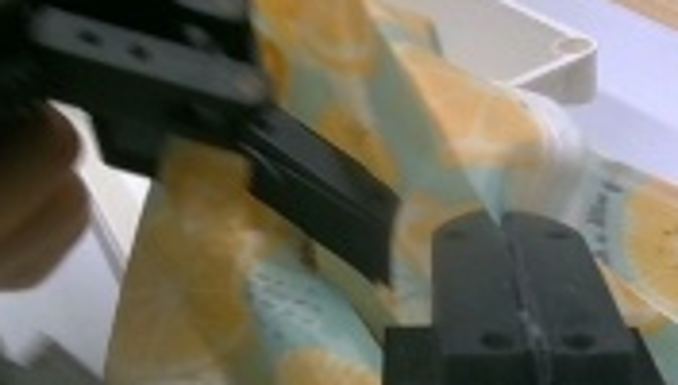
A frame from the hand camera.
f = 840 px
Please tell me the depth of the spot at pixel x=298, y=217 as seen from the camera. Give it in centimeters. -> 17.0 cm
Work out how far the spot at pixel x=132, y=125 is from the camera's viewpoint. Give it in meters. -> 0.183 m
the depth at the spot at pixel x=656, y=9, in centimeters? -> 55.2 cm
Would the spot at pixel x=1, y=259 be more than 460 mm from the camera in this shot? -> no
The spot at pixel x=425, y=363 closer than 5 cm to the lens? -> no
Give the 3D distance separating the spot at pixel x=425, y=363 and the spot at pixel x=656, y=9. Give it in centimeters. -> 52.8 cm
